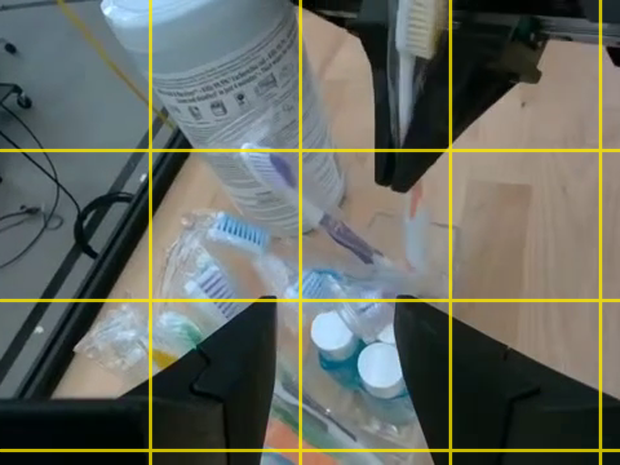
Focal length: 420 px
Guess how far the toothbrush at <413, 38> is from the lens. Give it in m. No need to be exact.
The toothbrush at <413, 38> appears at a camera distance of 0.16 metres.

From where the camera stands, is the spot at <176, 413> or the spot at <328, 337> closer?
In the depth comparison of the spot at <176, 413> and the spot at <328, 337>, the closer one is the spot at <176, 413>.

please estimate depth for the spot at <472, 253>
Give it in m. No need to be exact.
The spot at <472, 253> appears at a camera distance of 0.31 metres.

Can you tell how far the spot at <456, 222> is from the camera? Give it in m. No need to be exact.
From the viewpoint of this photo, the spot at <456, 222> is 0.33 metres away.

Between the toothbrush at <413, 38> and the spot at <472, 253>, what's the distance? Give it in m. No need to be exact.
The actual distance between the toothbrush at <413, 38> and the spot at <472, 253> is close to 0.19 metres.

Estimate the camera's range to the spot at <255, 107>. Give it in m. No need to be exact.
Seen from the camera, the spot at <255, 107> lies at a depth of 0.25 metres.

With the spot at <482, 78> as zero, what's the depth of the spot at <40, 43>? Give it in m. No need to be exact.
The distance from the camera to the spot at <40, 43> minus the distance to the spot at <482, 78> comes out to 2.62 metres.

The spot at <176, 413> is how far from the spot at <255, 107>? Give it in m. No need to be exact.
The straight-line distance between the spot at <255, 107> and the spot at <176, 413> is 0.22 metres.

